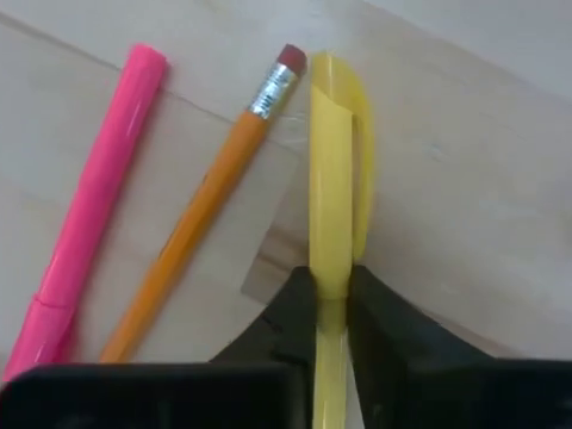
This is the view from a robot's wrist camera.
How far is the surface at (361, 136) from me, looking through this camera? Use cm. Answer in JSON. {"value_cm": 10.2}
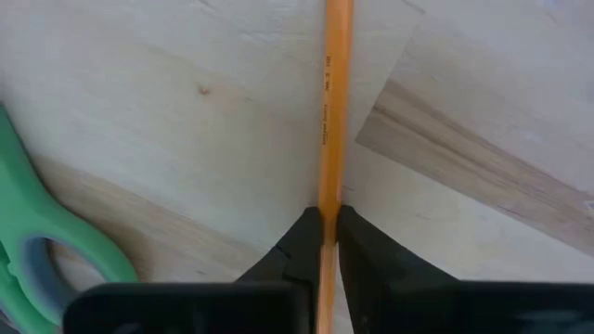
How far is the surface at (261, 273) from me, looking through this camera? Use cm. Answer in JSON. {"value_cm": 6.2}
